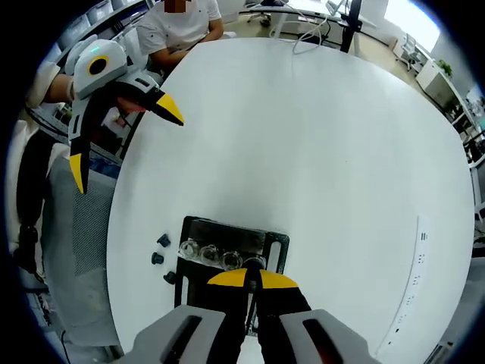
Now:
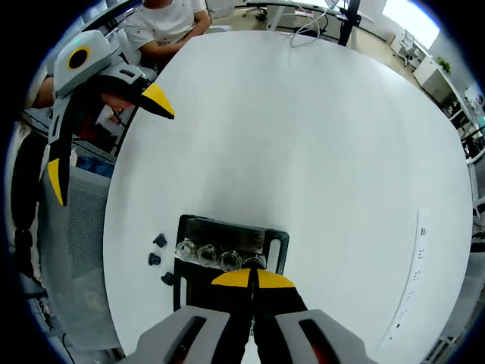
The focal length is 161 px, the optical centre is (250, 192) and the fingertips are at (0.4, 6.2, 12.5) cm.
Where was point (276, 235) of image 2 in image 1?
[277, 238]
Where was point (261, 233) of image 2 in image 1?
[261, 235]
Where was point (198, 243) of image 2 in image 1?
[201, 243]
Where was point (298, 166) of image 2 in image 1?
[298, 171]
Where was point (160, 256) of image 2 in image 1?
[163, 255]
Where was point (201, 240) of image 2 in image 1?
[204, 240]
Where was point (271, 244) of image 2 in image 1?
[272, 246]
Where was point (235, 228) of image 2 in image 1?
[237, 230]
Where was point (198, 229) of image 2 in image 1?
[201, 230]
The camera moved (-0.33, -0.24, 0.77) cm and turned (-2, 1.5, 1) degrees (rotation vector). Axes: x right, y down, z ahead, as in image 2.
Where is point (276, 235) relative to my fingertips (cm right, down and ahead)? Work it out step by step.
In image 1: (277, 238)
Lens distortion: small
Corrected for the turn = (277, 238) rotated by (2, -1.5, -1) degrees = (273, 231)
Shift in y = 231 - 235 = -4 px, too small to triangulate
Estimated depth ≈ 17.5 cm
Right of the camera = (x - centre x) × depth / focal length = (276 - 250) × 17.5 / 161 = 2.8 cm
Down from the camera = (y - centre y) × depth / focal length = (235 - 192) × 17.5 / 161 = 4.7 cm
Offset = (right, down, depth) - fingertips = (2.8, 4.7, 17.5) - (0.4, 6.2, 12.5) = (2.4, -1.5, 5.0) cm
Would closing now pinch that exact spot? no
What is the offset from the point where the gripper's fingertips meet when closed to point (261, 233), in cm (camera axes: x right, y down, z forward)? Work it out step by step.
In image 1: (261, 235)
Lens distortion: small
Corrected for the turn = (261, 235) rotated by (2, -1.5, -1) degrees = (257, 229)
Shift in x = 257 - 261 = -4 px, too small to triangulate
Estimated depth ≈ 14.4 cm
Right of the camera = (x - centre x) × depth / focal length = (261 - 250) × 14.4 / 161 = 1.0 cm
Down from the camera = (y - centre y) × depth / focal length = (233 - 192) × 14.4 / 161 = 3.7 cm
Offset = (right, down, depth) - fingertips = (1.0, 3.7, 14.4) - (0.4, 6.2, 12.5) = (0.6, -2.5, 1.9) cm
Would closing now pinch that exact spot? no
